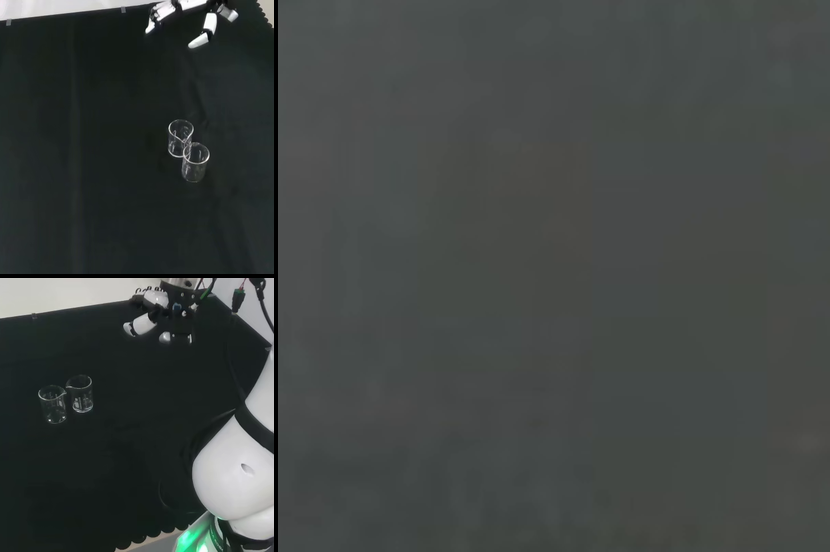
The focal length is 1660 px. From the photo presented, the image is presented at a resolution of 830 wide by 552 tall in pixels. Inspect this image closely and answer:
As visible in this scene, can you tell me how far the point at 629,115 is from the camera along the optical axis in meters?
0.457

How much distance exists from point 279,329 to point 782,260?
0.131 meters

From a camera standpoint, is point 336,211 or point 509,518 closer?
point 509,518

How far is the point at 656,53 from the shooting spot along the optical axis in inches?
18.58

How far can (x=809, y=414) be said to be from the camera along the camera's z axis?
1.221ft

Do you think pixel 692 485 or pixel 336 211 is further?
pixel 336 211

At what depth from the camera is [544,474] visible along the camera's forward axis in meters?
0.379

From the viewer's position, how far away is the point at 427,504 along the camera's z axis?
381 mm

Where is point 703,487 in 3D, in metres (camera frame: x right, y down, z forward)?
(0.032, 0.046, 0.366)

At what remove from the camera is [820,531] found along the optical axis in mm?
351

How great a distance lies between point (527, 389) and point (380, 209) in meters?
0.086

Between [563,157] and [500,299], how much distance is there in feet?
0.170

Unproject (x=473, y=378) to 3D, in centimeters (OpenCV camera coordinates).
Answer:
(-2.0, 2.5, 40.5)

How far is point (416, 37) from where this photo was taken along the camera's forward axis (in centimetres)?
50.8

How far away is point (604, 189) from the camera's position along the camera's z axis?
439 millimetres

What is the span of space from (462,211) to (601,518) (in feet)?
0.369

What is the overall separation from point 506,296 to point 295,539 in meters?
0.083

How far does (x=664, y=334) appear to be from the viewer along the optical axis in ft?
1.310

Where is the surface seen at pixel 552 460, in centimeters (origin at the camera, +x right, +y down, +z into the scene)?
(0.0, 4.2, 38.1)

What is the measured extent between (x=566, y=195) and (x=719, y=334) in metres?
0.069
